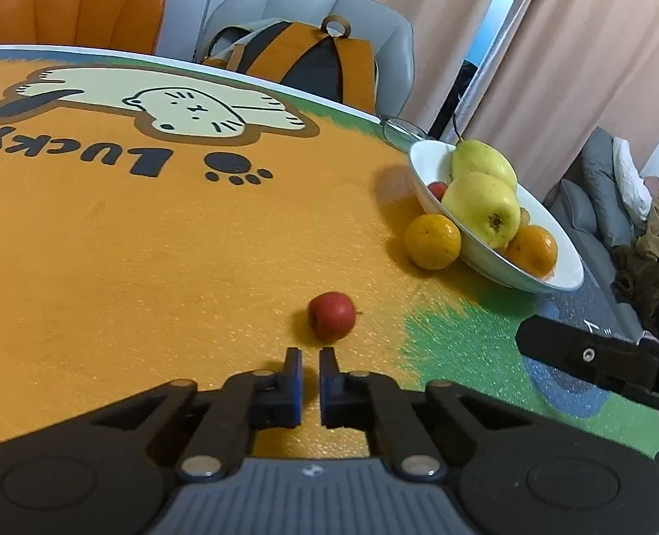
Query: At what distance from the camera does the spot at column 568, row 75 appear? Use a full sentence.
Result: The distance between the lens and the spot at column 568, row 75 is 52.7 in.
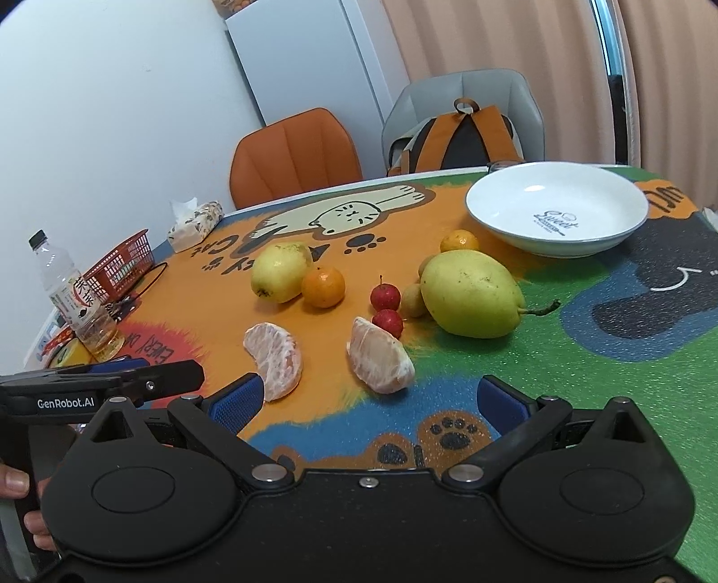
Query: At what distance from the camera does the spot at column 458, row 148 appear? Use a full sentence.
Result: The distance between the lens and the spot at column 458, row 148 is 28.5 in.
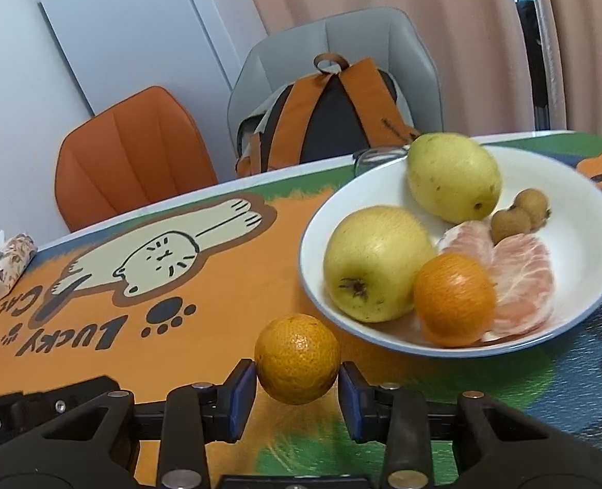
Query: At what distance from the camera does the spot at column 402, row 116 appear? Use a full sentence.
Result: The distance between the lens and the spot at column 402, row 116 is 24.4 in.
